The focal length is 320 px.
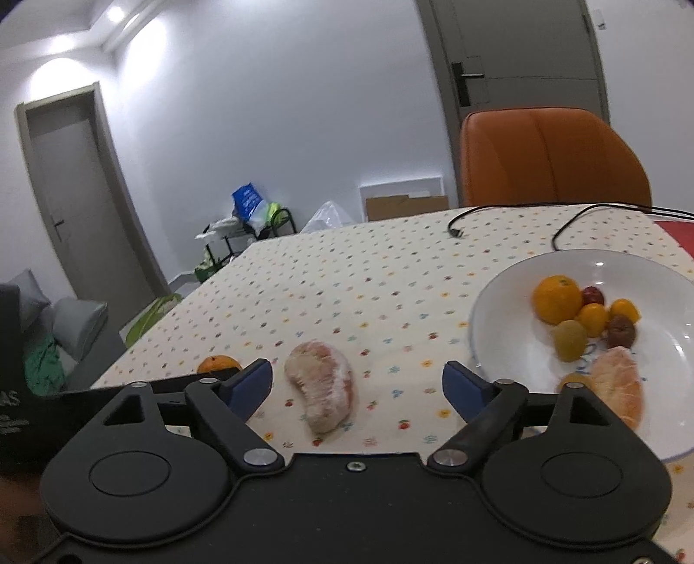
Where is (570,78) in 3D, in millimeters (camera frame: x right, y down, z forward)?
(1047, -1023, 1074)

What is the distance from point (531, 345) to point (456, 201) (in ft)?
5.09

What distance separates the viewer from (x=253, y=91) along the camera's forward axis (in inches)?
62.88

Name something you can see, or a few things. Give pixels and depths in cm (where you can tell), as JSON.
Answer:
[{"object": "red mat", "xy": [677, 232]}, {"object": "white plate", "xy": [499, 304], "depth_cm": 22.3}, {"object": "held orange", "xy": [218, 363], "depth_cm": 23.0}]

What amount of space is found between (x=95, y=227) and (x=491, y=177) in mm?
2787

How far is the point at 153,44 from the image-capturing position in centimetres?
151.7

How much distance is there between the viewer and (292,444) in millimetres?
194

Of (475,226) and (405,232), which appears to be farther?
(405,232)

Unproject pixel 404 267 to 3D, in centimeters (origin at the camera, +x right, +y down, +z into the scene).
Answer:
(5.5, -2.2, 37.1)

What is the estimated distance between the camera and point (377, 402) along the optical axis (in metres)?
0.21

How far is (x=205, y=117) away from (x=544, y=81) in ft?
6.60

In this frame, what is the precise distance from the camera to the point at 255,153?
5.954ft

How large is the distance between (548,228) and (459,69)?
4.391ft

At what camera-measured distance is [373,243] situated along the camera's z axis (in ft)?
1.51

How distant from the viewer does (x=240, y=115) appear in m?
1.70

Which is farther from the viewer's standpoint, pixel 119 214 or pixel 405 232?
pixel 119 214

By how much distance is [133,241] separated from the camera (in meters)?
2.27

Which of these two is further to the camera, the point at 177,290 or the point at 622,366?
the point at 177,290
